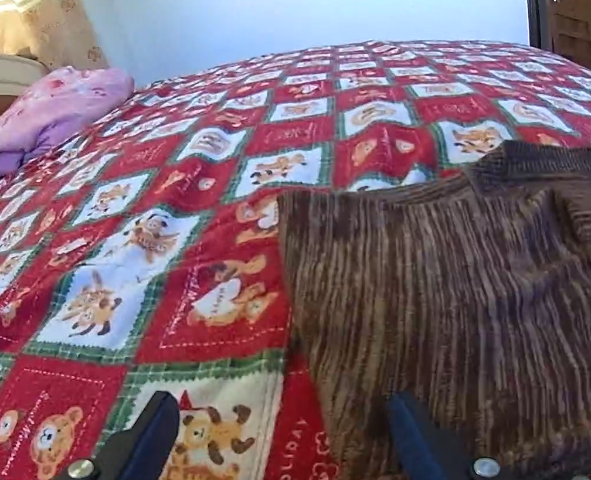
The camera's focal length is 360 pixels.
[request] Which has more distance from the camera: the bed located at (x=187, y=149) or the brown sweater located at (x=498, y=302)?
[reply] The bed is deeper.
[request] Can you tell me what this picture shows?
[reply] A gripper is held over a bed with a red, white and green patchwork-style cover printed with teddy bears, with a brown striped piece of clothing lying on it.
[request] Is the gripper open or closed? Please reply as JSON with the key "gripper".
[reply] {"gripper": "open"}
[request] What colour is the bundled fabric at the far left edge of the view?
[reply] Pink and purple
